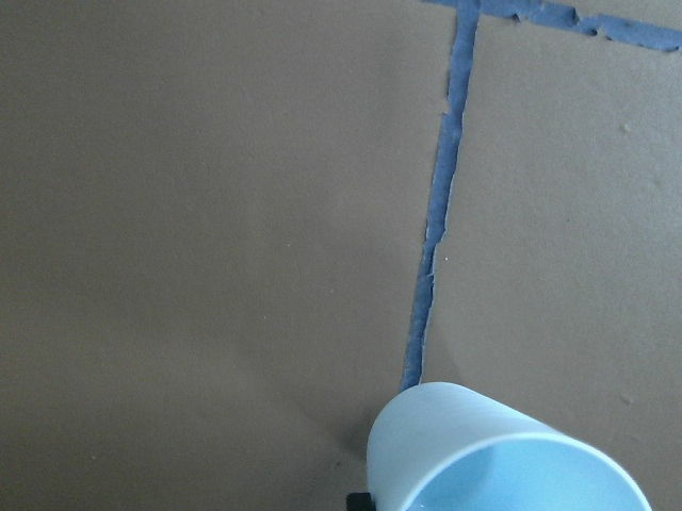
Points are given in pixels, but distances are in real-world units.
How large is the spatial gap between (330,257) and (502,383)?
0.319 feet

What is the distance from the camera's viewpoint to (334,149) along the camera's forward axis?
0.657 ft

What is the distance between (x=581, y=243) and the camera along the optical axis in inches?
8.68

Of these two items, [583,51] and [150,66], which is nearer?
[150,66]

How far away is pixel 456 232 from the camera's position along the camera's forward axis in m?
0.212

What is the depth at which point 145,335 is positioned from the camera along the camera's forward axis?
0.199 m

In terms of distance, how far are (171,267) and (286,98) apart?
0.266ft

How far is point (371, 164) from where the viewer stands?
0.203 metres

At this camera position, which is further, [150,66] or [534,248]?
[534,248]

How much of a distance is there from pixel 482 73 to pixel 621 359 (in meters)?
0.145

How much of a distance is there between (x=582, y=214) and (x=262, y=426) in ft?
0.547

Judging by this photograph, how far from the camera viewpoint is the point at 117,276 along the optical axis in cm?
19.5

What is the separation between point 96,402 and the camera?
0.655 ft

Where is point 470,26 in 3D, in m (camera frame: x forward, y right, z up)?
(0.202, 0.053, 0.095)

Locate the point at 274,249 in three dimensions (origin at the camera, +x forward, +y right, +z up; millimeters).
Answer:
(202, -27, 4)

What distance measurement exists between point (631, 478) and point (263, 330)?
18.4 cm

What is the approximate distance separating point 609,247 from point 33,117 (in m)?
0.243

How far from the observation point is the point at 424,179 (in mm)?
207

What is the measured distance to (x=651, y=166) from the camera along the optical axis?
0.221 metres

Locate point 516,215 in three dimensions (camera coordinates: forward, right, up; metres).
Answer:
(0.215, 0.076, 0.019)
